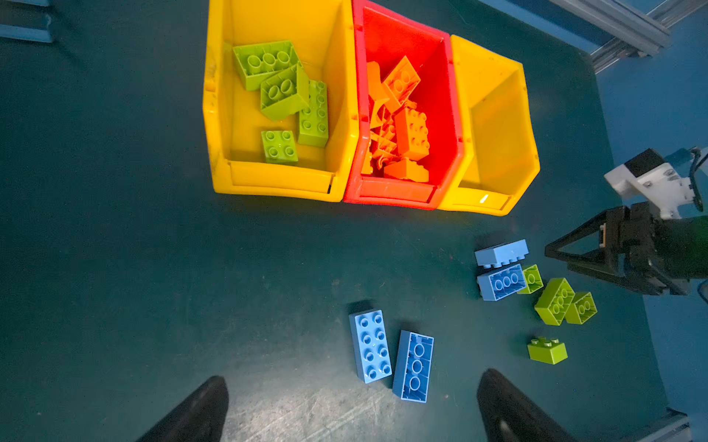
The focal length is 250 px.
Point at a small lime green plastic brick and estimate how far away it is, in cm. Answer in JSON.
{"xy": [313, 127], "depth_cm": 26.4}
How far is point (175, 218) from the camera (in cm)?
22.7
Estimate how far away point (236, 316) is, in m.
0.232
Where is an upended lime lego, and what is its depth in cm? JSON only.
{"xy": [278, 140], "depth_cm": 25.3}
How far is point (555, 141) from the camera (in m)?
0.462
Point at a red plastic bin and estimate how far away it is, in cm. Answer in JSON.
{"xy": [389, 37], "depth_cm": 26.7}
